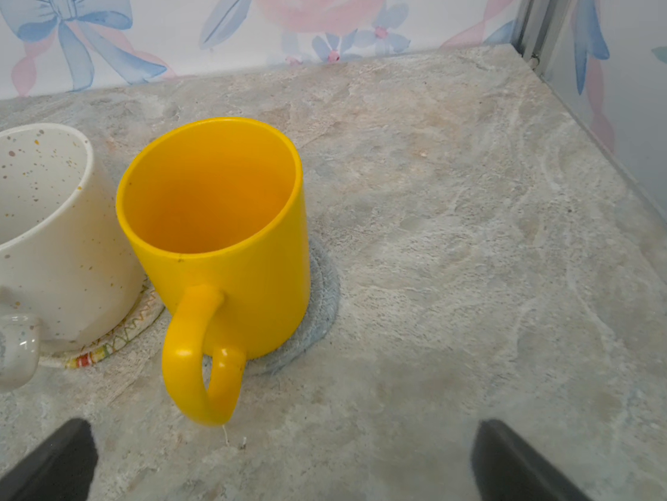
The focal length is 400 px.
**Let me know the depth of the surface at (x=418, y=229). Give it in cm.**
28.7 cm

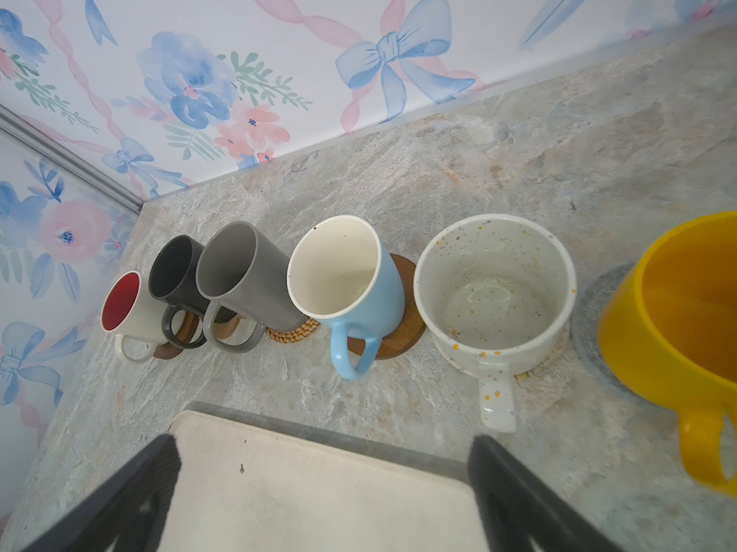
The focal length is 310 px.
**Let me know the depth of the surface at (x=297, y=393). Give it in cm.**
33.5 cm

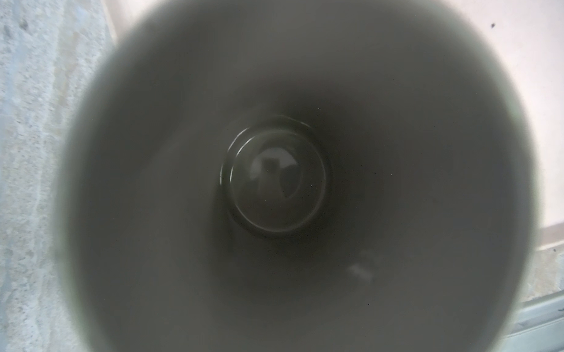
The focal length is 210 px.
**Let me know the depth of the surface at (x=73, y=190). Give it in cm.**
4.7 cm

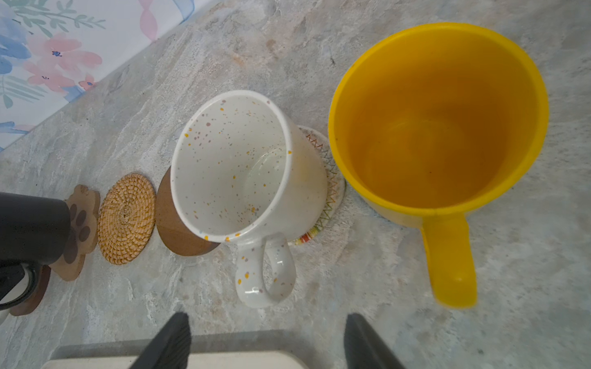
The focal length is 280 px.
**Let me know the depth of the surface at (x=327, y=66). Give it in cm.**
26.8 cm

